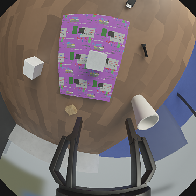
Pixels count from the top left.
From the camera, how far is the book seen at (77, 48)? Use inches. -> approx. 6.1 in
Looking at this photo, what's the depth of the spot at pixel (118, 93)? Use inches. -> approx. 9.4 in
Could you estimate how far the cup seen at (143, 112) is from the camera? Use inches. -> approx. 6.7 in
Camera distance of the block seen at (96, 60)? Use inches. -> approx. 5.5 in
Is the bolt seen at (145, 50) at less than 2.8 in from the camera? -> no
